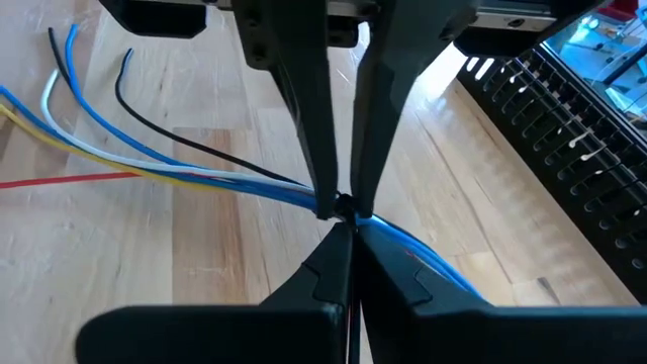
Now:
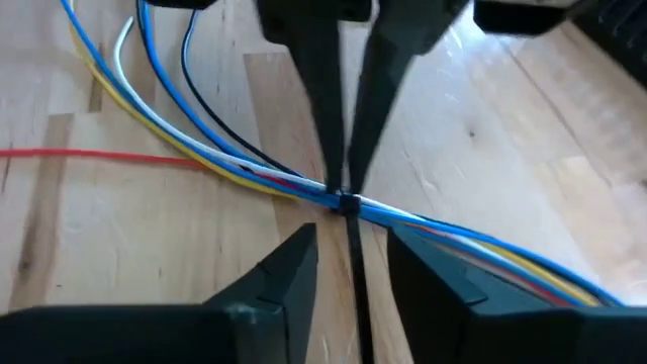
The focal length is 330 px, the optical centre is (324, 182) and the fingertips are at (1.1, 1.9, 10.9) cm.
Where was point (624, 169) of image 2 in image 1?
[524, 265]
